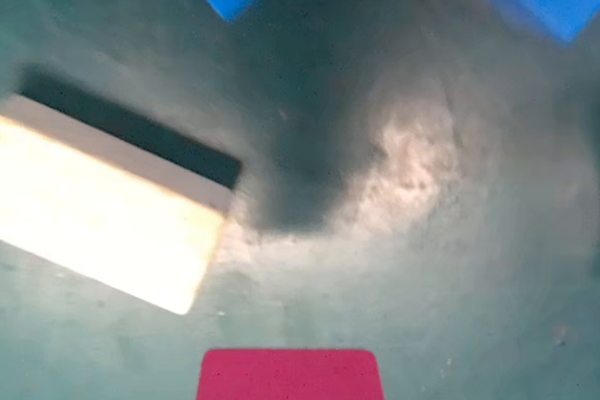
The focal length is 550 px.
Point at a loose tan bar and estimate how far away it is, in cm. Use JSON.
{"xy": [91, 209], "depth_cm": 13.0}
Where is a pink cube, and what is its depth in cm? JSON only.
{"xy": [285, 390], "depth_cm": 9.0}
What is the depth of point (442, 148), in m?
0.138
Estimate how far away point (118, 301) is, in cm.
15.5
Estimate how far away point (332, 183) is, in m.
0.142
